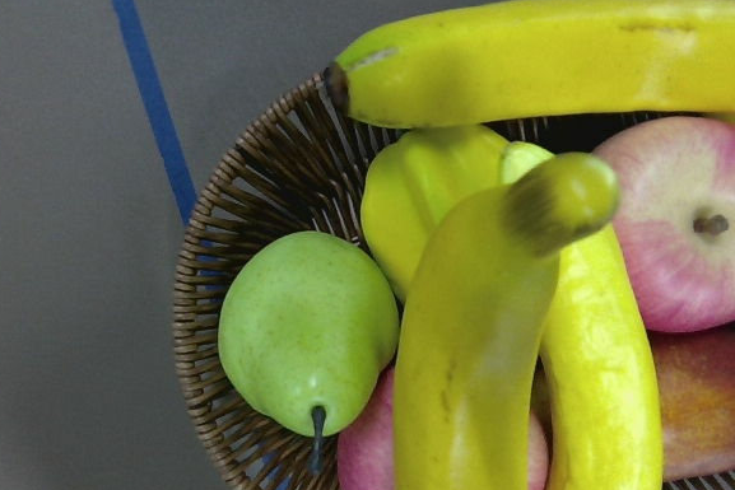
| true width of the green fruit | 6.5 cm |
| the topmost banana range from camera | 19.6 cm |
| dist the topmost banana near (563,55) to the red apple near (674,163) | 5.4 cm |
